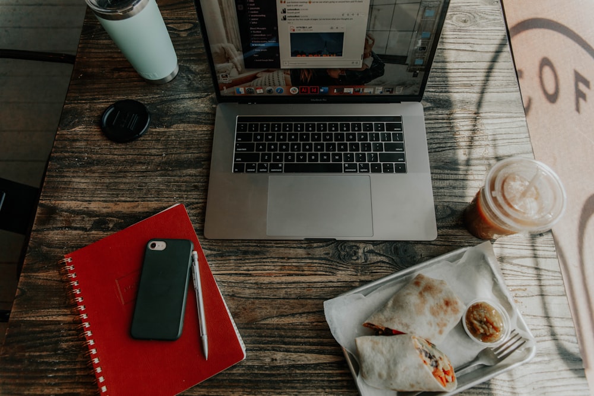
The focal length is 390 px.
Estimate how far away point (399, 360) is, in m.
0.552
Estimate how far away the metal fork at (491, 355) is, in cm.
58.0
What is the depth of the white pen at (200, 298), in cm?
61.7
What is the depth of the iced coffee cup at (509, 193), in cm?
61.0
